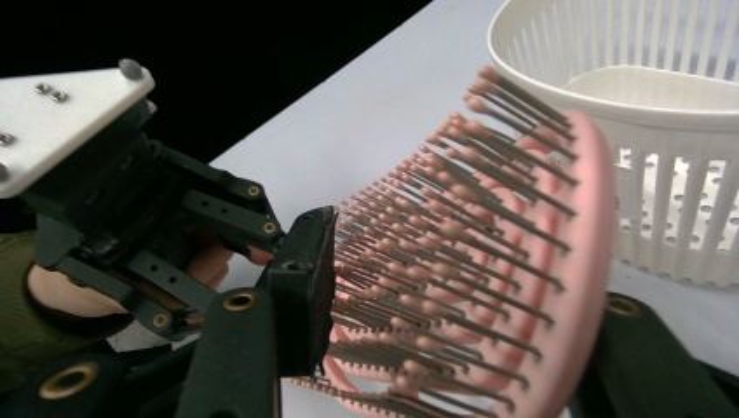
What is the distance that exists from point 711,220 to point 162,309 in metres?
0.20

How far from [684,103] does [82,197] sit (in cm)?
29.4

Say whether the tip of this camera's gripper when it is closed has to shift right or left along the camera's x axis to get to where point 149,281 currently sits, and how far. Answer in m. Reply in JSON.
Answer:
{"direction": "left", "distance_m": 0.102}

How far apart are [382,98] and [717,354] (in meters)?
0.32

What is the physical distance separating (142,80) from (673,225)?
0.687 feet

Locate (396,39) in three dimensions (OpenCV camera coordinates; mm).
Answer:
(34, -208, 464)

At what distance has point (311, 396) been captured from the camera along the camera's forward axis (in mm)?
212

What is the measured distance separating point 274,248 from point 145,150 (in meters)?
0.07

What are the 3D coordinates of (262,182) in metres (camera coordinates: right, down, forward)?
(-0.110, -0.027, 0.390)

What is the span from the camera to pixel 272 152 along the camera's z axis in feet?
1.38

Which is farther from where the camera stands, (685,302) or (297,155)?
(297,155)

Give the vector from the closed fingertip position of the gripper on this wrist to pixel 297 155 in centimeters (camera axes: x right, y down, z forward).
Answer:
(-8.2, -6.1, 27.7)

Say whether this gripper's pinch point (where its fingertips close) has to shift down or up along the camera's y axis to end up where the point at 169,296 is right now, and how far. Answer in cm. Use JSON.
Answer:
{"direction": "down", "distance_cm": 3.1}

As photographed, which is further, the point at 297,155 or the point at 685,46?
the point at 297,155

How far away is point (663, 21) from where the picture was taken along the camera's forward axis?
19.4 cm

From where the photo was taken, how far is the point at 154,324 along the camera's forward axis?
14.8cm

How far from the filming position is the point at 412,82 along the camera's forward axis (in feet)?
1.24

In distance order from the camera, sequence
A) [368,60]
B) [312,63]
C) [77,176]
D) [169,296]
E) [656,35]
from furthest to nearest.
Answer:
[312,63] → [368,60] → [656,35] → [169,296] → [77,176]

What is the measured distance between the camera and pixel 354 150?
347mm

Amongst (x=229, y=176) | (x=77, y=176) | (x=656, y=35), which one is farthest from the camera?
(x=656, y=35)

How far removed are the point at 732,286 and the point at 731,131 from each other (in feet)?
0.31

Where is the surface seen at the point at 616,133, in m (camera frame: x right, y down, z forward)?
(0.082, -0.025, 0.125)

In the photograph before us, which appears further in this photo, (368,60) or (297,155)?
(368,60)

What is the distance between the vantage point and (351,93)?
425 mm

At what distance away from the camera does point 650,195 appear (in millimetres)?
155

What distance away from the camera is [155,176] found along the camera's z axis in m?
0.17

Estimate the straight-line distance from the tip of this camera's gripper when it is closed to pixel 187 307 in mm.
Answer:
100
